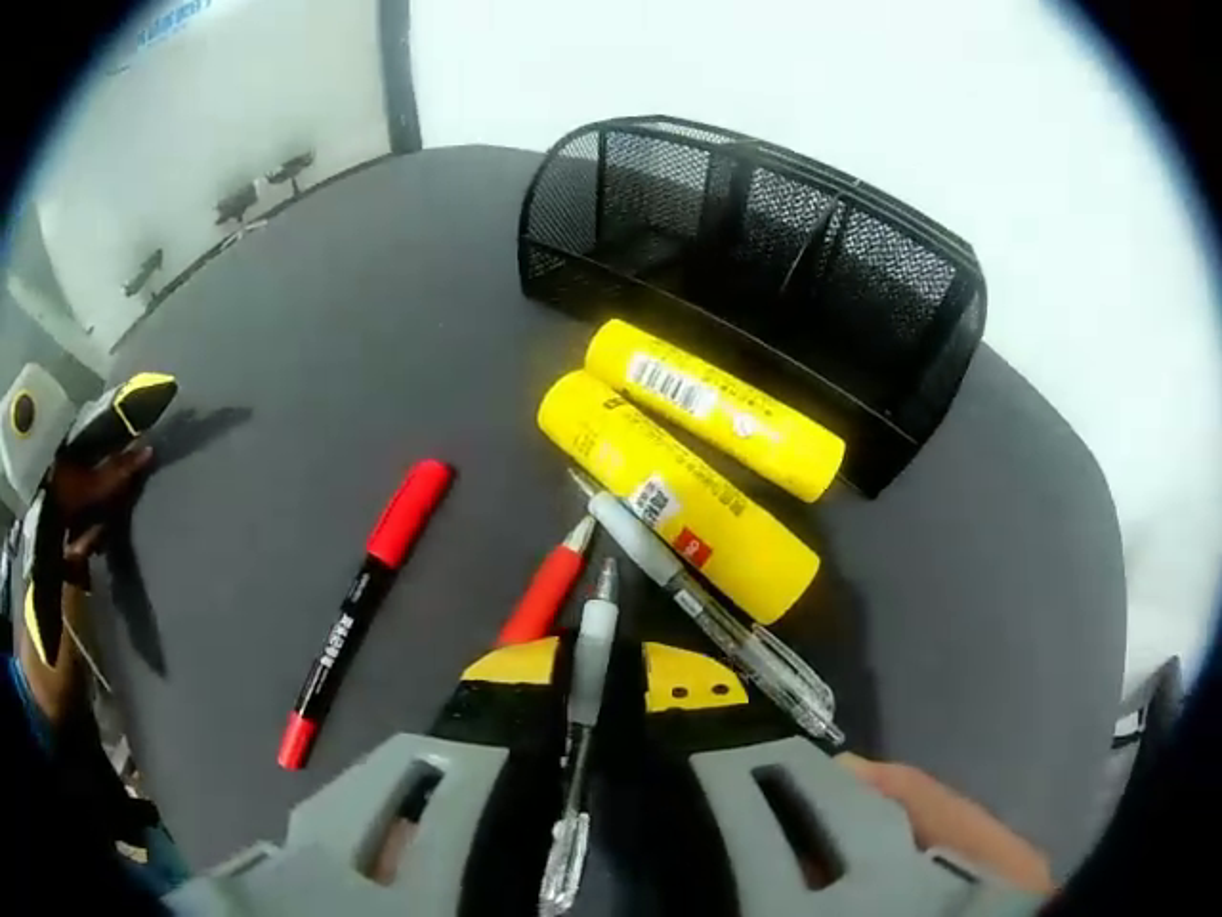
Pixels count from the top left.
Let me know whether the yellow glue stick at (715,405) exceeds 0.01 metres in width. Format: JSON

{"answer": true}

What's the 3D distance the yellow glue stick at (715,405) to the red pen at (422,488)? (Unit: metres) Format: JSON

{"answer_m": 0.113}

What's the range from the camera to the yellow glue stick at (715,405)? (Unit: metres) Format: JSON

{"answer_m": 0.146}

